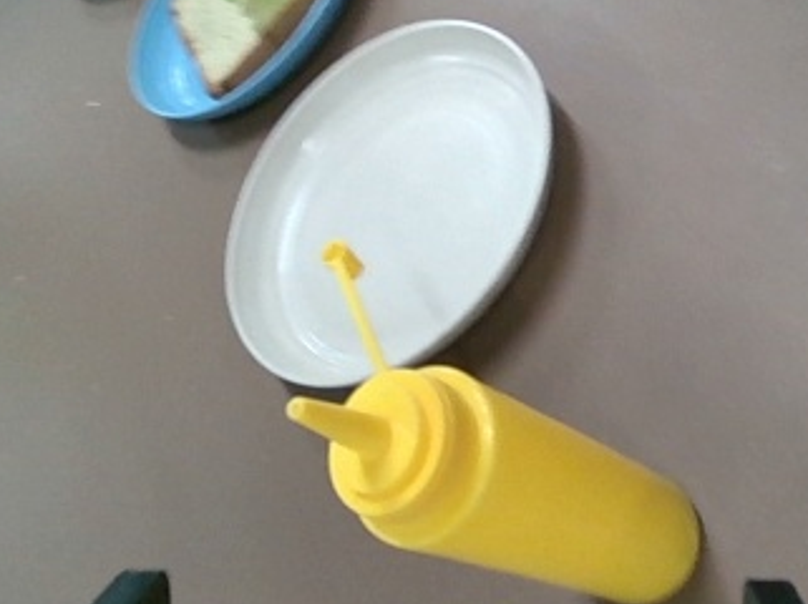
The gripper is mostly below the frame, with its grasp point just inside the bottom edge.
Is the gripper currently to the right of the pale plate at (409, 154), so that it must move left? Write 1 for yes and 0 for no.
1
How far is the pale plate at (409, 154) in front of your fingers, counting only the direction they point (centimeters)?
About 34.5 cm
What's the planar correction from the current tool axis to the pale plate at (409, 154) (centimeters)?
4.8 cm to the left; 6.7 cm up
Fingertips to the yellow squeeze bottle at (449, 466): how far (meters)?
About 0.076 m
